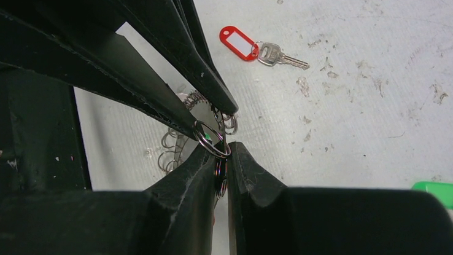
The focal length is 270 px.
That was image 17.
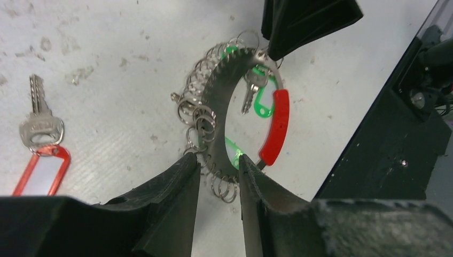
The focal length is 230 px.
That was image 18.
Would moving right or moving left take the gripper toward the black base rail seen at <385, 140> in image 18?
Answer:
right
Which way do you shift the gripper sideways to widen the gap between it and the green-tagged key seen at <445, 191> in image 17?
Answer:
left
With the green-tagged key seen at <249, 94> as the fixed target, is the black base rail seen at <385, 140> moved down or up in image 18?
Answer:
up
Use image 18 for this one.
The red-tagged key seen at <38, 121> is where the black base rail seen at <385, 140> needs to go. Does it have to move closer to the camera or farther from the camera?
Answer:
closer
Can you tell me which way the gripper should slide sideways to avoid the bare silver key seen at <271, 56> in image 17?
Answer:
left
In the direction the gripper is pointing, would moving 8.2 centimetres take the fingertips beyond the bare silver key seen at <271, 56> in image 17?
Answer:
nope
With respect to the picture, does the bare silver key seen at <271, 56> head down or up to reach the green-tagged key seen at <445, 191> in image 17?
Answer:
down
